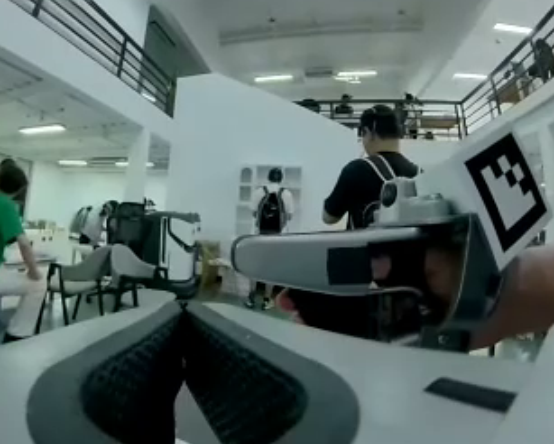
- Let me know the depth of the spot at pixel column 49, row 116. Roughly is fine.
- 3.3 m
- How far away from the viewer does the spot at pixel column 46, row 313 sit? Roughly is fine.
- 2.0 m
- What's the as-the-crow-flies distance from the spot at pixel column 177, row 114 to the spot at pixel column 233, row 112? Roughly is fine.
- 1.1 m
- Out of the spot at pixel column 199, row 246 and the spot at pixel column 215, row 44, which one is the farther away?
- the spot at pixel column 215, row 44
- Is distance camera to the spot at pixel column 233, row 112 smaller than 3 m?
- no
